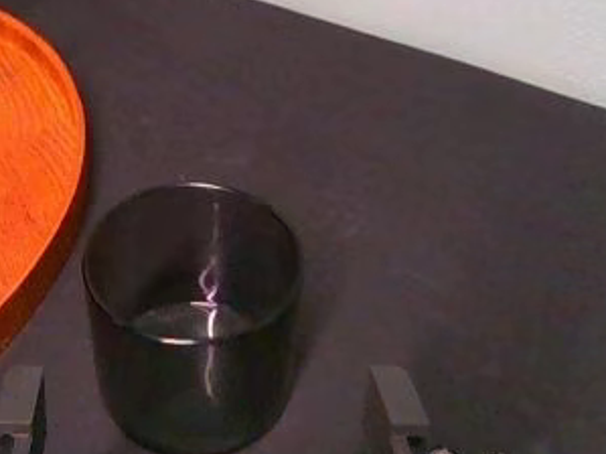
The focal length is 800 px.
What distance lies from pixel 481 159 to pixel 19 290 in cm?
21.5

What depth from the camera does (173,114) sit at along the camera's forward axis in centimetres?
38.4

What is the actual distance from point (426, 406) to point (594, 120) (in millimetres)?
198

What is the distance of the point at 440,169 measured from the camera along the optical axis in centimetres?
36.9

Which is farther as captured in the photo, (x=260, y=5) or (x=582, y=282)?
(x=260, y=5)

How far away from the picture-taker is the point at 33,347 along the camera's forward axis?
0.28 metres

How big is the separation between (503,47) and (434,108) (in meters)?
0.06

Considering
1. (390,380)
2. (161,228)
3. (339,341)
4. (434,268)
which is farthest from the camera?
(434,268)

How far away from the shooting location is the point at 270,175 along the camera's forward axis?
0.36 m

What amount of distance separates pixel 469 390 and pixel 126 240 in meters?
0.12

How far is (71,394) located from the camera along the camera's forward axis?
26.5cm

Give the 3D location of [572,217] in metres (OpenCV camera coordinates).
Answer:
(0.111, -0.005, 0.354)

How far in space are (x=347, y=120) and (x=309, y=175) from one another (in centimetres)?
4.7

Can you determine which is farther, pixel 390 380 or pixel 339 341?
pixel 339 341

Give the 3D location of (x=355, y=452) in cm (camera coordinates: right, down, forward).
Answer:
(1.5, 7.0, 26.2)

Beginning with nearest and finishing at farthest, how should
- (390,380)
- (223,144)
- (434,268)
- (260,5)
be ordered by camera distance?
(390,380) < (434,268) < (223,144) < (260,5)

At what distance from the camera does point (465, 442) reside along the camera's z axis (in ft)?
0.88

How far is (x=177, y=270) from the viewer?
0.923 feet

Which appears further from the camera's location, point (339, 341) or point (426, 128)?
point (426, 128)

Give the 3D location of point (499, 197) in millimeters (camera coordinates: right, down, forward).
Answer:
(83, -13, 358)

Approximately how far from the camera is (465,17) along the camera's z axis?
1.430 feet

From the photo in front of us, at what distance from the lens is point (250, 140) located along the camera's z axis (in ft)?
1.23

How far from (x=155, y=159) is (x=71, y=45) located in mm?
116
